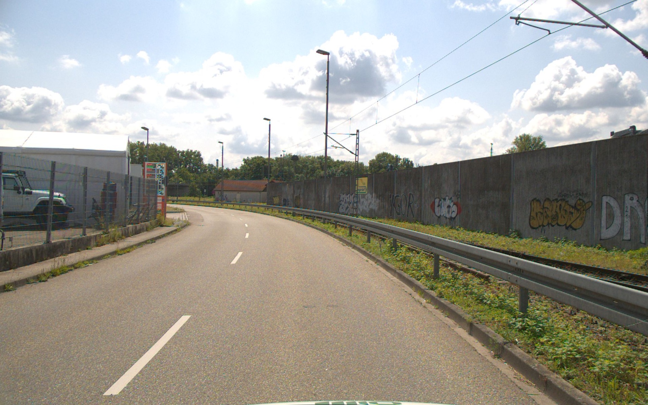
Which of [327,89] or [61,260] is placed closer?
[61,260]

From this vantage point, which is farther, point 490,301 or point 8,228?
point 8,228

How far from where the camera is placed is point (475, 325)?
6423 mm

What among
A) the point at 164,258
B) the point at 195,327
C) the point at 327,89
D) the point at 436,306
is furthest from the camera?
the point at 327,89

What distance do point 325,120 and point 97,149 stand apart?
1454 cm

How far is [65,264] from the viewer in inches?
462

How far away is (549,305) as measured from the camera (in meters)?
7.28

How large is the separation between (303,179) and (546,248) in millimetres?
55018

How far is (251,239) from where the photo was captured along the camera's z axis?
19568 mm

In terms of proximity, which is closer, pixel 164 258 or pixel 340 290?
pixel 340 290

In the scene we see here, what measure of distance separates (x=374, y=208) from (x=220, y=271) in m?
39.7

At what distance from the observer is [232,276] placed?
10432mm

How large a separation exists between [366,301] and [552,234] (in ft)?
55.8

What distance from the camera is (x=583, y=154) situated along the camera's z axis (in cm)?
2199

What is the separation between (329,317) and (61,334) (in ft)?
10.2

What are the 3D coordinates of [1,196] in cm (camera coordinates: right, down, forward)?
(-646, -6, 1074)

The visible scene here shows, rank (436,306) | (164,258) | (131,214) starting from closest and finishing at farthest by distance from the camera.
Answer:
1. (436,306)
2. (164,258)
3. (131,214)

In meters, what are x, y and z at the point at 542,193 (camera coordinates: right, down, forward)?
(9.66, -0.24, 24.68)

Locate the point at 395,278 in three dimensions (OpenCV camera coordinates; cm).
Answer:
(124, 142, 1020)

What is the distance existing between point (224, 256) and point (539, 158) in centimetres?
1693

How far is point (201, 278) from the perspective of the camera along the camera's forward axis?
10.2 m

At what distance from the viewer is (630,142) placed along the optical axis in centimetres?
1965

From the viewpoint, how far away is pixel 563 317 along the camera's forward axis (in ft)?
23.6
